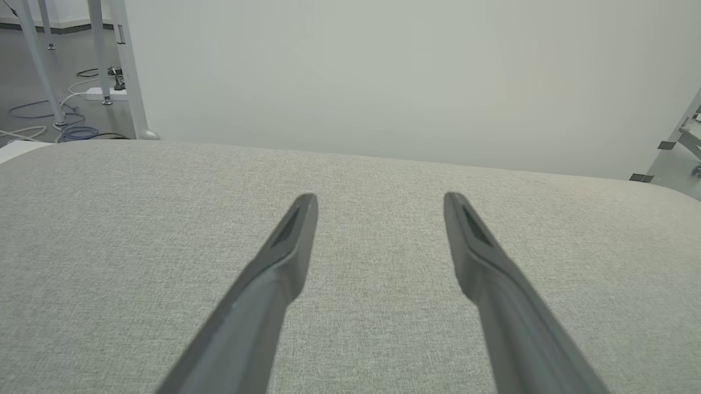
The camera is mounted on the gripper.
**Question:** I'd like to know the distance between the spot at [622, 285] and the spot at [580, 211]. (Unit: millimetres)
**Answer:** 134 millimeters

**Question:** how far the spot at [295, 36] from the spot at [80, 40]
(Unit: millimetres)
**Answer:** 2612 millimeters

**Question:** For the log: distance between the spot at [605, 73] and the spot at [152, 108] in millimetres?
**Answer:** 943 millimeters

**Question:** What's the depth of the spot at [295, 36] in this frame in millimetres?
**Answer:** 594 millimeters

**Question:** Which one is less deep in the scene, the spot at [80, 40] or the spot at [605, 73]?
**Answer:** The spot at [605, 73]

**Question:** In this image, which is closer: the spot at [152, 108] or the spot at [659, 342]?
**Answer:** The spot at [659, 342]

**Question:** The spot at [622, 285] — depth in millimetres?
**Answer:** 293 millimeters

